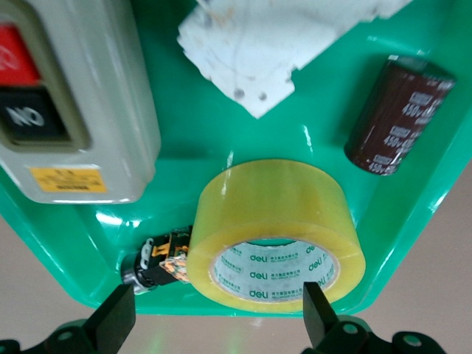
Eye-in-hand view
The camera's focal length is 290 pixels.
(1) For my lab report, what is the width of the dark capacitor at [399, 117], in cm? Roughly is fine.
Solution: 3 centimeters
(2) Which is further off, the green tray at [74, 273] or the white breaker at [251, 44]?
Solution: the green tray
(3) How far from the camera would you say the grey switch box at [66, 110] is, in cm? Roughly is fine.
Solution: 10 centimeters
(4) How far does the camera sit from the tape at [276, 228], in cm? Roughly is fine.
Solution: 14 centimeters
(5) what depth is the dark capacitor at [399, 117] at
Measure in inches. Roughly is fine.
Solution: 5 inches
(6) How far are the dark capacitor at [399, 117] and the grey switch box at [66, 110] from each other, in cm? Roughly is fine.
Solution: 13 centimeters
